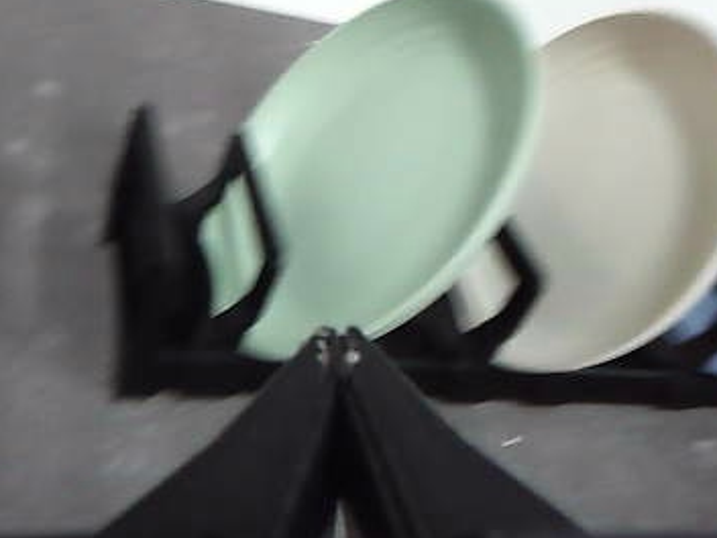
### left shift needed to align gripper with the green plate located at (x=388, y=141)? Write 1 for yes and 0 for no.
0

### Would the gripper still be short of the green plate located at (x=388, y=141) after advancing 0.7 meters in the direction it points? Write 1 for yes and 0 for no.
0

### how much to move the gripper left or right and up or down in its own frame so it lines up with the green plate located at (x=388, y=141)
right by 0.025 meters and down by 0.076 meters

